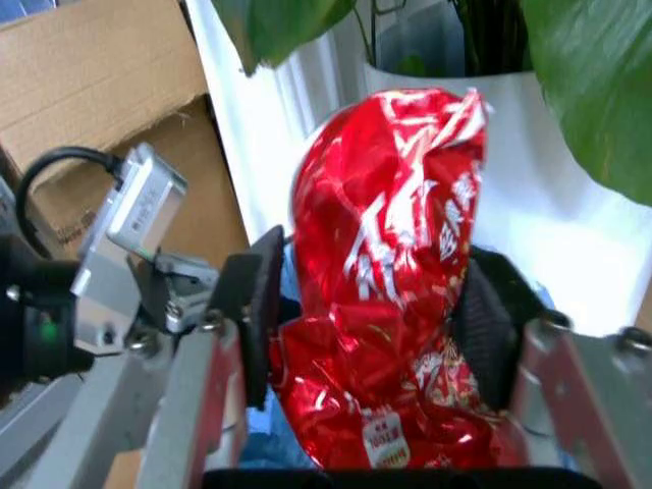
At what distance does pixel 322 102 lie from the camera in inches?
23.04

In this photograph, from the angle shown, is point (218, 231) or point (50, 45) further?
point (218, 231)

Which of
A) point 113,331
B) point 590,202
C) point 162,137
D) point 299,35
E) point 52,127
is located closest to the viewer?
point 299,35

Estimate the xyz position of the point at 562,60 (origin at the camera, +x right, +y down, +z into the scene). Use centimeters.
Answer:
(14.1, -8.3, 19.1)

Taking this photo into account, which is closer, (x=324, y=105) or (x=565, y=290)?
(x=565, y=290)

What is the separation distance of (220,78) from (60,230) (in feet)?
1.12

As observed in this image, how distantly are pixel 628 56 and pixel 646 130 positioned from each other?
34 millimetres

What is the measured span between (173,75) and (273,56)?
0.54m

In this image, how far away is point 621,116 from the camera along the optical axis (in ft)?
0.62

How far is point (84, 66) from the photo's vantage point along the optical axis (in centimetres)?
52.5

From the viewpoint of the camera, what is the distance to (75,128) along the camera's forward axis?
0.51 m

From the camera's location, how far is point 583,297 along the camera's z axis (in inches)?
14.09

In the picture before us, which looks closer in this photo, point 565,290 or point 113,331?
point 113,331

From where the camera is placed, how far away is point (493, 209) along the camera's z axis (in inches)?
13.19

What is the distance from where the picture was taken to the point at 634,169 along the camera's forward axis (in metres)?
0.19

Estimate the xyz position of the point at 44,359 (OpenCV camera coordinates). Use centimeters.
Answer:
(-17.4, 5.1, 20.5)

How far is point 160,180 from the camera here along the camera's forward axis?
0.22 m

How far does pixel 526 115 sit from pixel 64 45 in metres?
0.64

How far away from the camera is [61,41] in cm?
51.2

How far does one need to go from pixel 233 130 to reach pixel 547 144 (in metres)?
0.47

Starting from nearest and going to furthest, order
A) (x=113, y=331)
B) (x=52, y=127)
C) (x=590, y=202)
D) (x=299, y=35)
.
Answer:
(x=299, y=35), (x=113, y=331), (x=590, y=202), (x=52, y=127)

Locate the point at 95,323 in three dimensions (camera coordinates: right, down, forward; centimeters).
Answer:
(-14.9, 3.7, 21.6)

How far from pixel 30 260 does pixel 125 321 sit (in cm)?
6.3
